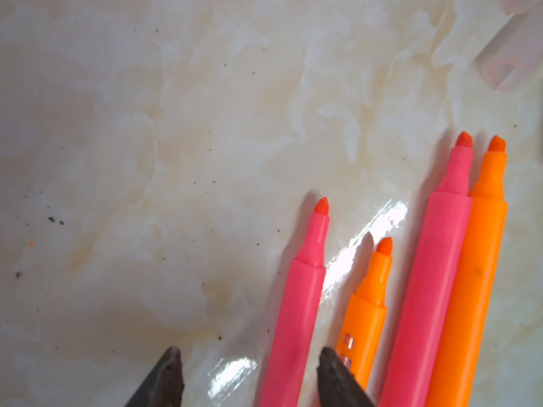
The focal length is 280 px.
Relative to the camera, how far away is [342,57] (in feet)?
0.408

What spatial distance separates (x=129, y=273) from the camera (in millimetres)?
111

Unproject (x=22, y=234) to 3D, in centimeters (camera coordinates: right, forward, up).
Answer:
(-10.0, 10.4, -1.2)

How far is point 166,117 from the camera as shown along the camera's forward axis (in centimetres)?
11.2

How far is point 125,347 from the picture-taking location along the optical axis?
0.112 meters

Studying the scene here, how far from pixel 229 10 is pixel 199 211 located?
0.079 meters

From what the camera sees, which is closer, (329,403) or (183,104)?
(329,403)

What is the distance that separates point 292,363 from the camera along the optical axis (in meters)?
0.113

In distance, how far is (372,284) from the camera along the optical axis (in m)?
0.120

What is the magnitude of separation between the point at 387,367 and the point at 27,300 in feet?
0.518

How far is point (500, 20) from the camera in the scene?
0.137 meters

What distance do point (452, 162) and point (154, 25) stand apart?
0.137 m

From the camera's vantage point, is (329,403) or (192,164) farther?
(192,164)

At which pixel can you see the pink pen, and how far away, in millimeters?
(295,326), 113 millimeters

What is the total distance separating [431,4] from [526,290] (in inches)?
5.21

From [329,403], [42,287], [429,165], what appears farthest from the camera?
[429,165]

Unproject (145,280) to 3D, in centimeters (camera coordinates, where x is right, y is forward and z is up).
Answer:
(-5.3, 11.2, -3.0)

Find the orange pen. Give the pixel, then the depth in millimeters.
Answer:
(366, 314), 116 millimeters

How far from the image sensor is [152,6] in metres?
0.110
